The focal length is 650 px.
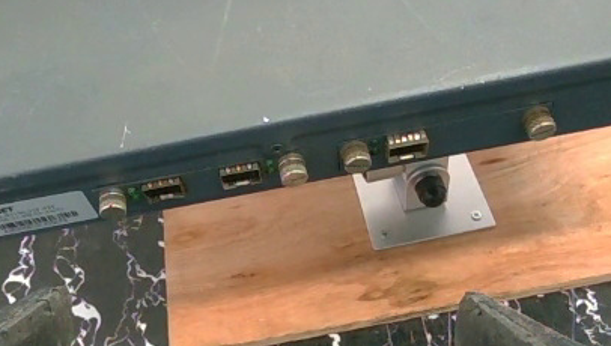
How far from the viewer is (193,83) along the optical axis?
0.775 ft

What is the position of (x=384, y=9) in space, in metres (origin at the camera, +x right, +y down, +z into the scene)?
(0.029, -0.060, 0.249)

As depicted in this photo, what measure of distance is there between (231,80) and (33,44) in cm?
8.4

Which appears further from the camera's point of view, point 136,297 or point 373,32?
point 136,297

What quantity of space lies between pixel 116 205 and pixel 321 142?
0.256 feet

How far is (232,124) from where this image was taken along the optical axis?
22.4cm

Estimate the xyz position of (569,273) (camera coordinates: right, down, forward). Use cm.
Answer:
(19.9, 7.6, 49.7)

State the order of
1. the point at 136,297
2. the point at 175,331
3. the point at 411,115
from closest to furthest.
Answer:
the point at 411,115 < the point at 175,331 < the point at 136,297

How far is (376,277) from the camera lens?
509 mm

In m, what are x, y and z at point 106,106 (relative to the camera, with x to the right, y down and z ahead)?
(-0.072, -0.024, 0.234)

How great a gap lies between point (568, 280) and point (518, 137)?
0.928 ft

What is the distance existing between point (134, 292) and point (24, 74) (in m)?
0.321

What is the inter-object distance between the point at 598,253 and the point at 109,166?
40.9 cm

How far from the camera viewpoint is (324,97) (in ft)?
0.747

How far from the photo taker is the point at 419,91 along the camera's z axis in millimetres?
226

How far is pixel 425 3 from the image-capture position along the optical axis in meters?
0.249

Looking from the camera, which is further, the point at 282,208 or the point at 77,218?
the point at 282,208

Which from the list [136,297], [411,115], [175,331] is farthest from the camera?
[136,297]

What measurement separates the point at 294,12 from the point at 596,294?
364 millimetres

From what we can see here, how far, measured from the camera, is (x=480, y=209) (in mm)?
537

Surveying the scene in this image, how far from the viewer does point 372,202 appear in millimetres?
550

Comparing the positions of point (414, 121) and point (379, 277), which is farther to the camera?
point (379, 277)

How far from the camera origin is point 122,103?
0.234m
